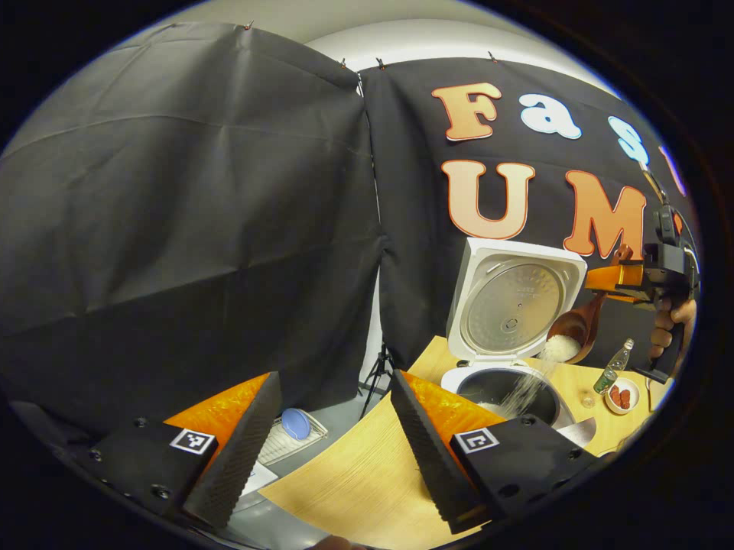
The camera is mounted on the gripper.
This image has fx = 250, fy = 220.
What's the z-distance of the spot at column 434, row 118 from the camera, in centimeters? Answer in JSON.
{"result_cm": 75.8}
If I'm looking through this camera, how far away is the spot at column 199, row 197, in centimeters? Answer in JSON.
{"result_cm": 37.2}
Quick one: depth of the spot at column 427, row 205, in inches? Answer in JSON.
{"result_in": 36.0}
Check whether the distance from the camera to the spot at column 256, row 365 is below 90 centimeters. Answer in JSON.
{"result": true}
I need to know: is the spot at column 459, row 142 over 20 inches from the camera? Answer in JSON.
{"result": true}
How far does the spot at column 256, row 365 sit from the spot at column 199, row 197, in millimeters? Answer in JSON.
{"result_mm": 519}
